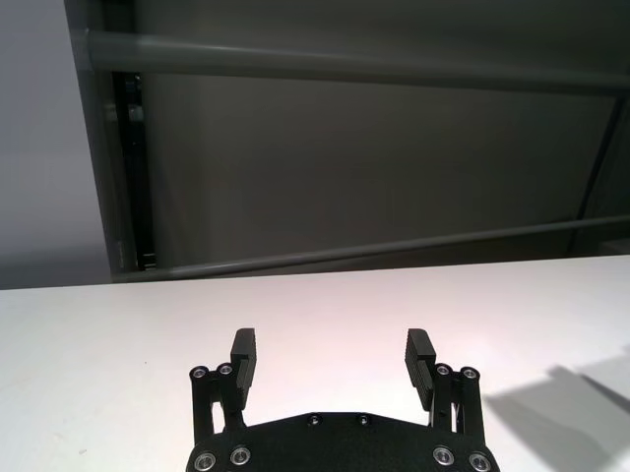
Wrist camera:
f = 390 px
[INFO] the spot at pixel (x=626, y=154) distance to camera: 132.0 centimeters
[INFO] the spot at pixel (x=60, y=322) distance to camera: 34.6 centimeters
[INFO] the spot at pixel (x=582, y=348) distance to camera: 35.7 centimeters
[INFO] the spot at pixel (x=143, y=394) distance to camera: 27.7 centimeters
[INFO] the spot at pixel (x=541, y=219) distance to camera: 129.1 centimeters
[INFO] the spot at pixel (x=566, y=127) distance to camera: 115.6 centimeters
